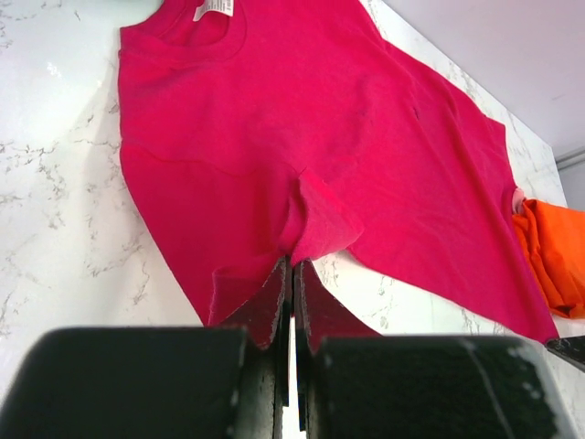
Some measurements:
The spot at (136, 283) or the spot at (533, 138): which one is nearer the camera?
the spot at (136, 283)
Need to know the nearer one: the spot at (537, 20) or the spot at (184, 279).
the spot at (184, 279)
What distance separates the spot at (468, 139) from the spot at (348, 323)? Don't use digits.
fifty-eight centimetres
